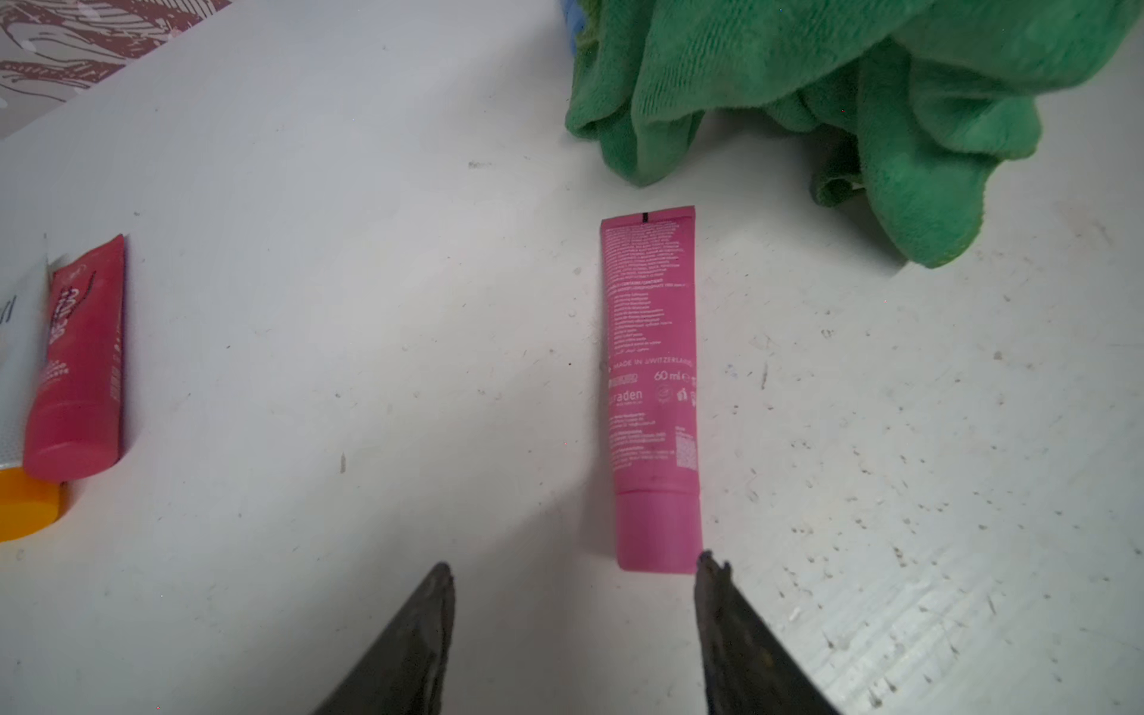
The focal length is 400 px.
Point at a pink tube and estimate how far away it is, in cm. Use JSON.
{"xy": [649, 242], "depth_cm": 18.7}
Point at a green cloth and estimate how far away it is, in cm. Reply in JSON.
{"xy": [923, 75], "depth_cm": 11.8}
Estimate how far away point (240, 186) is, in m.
0.259
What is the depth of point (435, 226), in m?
0.219
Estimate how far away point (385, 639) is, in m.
0.071
